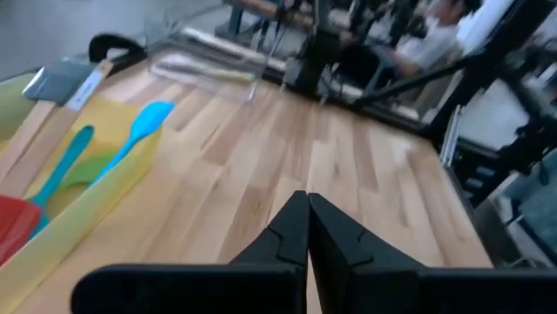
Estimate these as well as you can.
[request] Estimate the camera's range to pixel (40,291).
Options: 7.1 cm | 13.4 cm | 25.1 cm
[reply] 25.1 cm
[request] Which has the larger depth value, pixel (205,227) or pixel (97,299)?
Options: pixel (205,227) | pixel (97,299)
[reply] pixel (205,227)
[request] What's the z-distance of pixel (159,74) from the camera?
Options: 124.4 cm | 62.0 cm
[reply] 62.0 cm
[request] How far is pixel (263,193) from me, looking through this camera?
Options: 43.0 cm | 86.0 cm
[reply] 43.0 cm
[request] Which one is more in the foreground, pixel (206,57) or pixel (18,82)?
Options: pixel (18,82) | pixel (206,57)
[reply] pixel (18,82)
